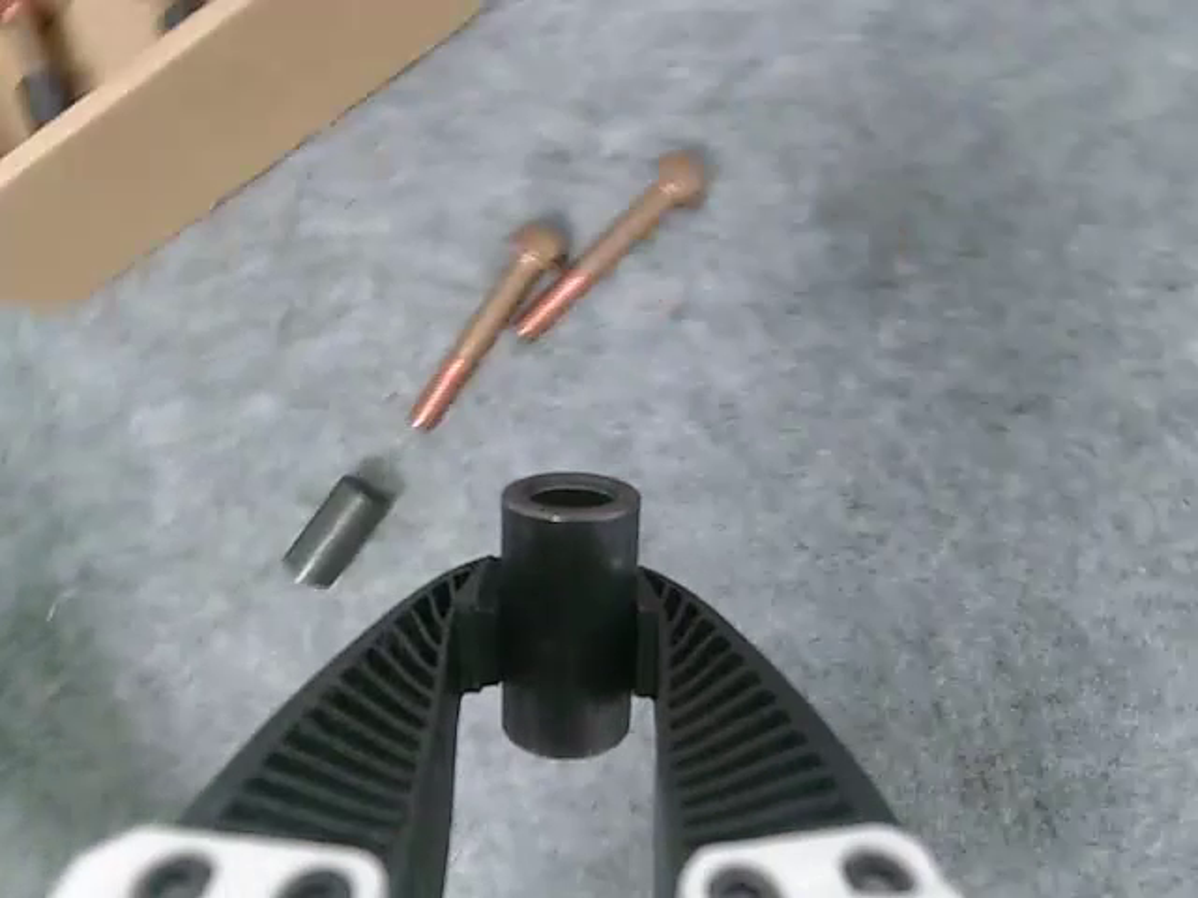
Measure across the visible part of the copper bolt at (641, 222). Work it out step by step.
Real span ≈ 7.0 cm
Opposite edges: (551, 326), (698, 159)
Span in pixels = √((698 - 551)² + (326 - 159)²) = 222 px
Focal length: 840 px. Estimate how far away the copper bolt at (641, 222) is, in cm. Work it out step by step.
Distance = focal length × real span / span in pixels = 840 × 7.0 / 222 = 26.5 cm
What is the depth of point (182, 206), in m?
0.28
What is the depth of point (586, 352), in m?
0.28
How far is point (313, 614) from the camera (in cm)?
28.6
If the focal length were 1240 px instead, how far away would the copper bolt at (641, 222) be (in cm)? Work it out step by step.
Distance = focal length × real span / span in pixels = 1240 × 7.0 / 222 = 39.1 cm
